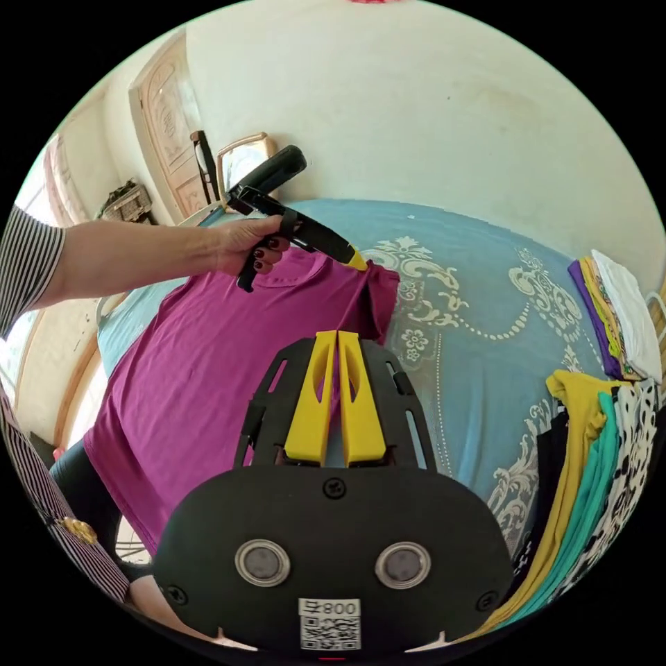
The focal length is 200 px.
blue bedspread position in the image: column 471, row 292
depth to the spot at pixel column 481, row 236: 44.7 centimeters
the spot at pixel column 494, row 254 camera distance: 39.1 centimeters
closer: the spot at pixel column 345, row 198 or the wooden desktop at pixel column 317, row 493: not in the image
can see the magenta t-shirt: yep
